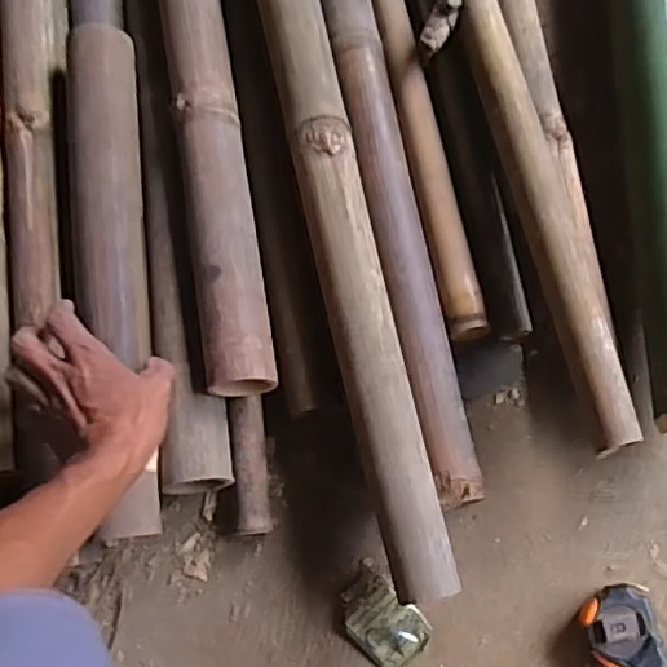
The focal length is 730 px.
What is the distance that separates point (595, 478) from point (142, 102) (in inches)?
18.84

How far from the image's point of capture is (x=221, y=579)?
1.975ft

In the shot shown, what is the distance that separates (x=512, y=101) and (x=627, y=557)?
0.372 meters

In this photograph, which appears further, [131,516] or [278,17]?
[278,17]

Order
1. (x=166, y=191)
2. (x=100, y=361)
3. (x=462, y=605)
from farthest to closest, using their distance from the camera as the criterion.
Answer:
(x=166, y=191) → (x=462, y=605) → (x=100, y=361)

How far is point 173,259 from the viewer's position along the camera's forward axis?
1.985 ft

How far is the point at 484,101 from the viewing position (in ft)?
1.996

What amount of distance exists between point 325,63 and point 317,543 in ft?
1.251

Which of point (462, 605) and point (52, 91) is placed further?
point (52, 91)

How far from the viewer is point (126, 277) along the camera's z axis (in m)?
0.585

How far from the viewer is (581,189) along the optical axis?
58.9 cm

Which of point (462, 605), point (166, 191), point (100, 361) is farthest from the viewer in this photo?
point (166, 191)

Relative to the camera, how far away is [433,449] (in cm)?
55.2

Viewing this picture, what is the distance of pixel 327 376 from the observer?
592 millimetres

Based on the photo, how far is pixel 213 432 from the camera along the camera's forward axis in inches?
22.53

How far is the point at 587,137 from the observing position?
0.630 meters

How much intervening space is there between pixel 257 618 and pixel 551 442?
28.4 cm

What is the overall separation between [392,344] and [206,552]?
0.237 metres

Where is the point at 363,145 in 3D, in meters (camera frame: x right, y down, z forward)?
(0.027, -0.148, 0.610)

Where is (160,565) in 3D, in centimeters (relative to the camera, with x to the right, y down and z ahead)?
(-14.3, 19.6, 61.2)

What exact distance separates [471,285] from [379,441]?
0.156m

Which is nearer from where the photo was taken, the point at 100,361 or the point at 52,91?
the point at 100,361

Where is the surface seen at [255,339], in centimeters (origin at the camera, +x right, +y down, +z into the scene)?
(-5.6, 0.6, 55.9)
